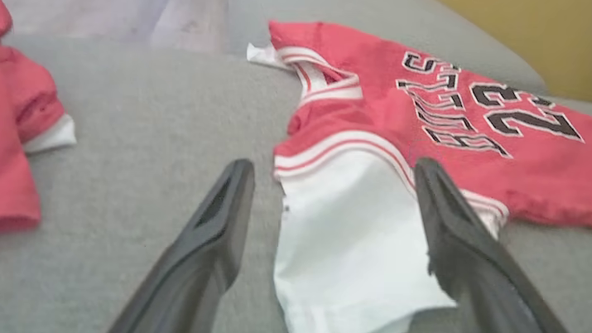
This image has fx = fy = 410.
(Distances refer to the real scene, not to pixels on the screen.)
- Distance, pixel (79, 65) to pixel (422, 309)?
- 12.0 inches.
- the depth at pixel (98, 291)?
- 6.8 inches.
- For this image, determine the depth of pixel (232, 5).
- 42.2 inches.
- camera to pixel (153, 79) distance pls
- 12.7 inches.
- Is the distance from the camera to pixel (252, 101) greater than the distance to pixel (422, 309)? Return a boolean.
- True
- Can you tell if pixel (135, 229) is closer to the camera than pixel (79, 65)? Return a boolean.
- True
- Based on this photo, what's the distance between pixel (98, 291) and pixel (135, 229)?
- 1.3 inches.
